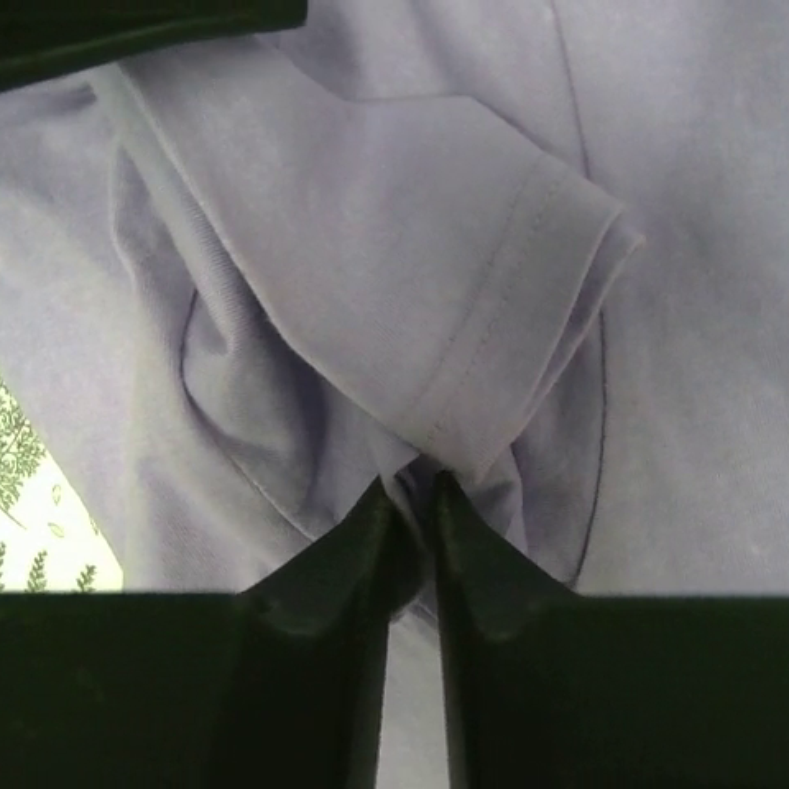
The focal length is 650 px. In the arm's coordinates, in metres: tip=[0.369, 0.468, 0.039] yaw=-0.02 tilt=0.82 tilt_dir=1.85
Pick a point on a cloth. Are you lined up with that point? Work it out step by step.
Cloth: pixel (263, 272)
Spot straight below the gripper: (413, 485)
Gap right in the picture: about -0.022 m
Gap up in the picture: about 0.047 m
Picture right, in the arm's axes = (cos(yaw), sin(yaw)) = (cos(-0.02), sin(-0.02)) = (1.000, -0.020)
Picture up, in the arm's axes = (-sin(yaw), cos(yaw)) = (0.020, 1.000)
Move = gap right * picture right + gap up * picture up = -0.022 * (1.000, -0.020) + 0.047 * (0.020, 1.000) = (-0.021, 0.047) m
Goal = tip + move = (0.369, 0.468) + (-0.021, 0.047) = (0.348, 0.515) m
Length of the move = sqrt((-0.021)^2 + 0.047^2) = 0.051 m
Lined up (within 0.02 m)? 0.051 >= 0.02, so no
